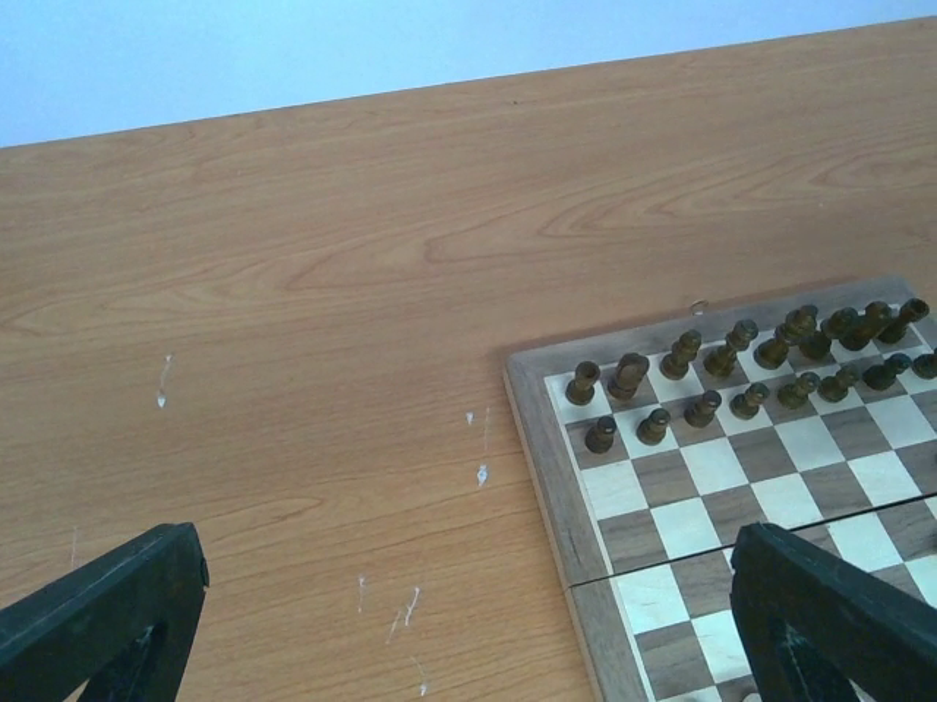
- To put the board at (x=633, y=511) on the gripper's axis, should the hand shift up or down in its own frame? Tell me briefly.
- Go down.
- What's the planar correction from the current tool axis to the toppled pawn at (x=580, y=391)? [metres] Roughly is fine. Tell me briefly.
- Shift 0.07 m to the right and 0.09 m down.
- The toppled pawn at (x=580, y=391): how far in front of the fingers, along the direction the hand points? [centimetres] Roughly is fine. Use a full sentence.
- In the gripper's forward direction, the gap from the tips to the toppled pawn at (x=580, y=391) measures 23 cm.
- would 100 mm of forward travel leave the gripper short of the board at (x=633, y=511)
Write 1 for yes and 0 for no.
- 1
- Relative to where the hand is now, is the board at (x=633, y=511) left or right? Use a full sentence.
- To center on the board at (x=633, y=511), the arm must translate right.
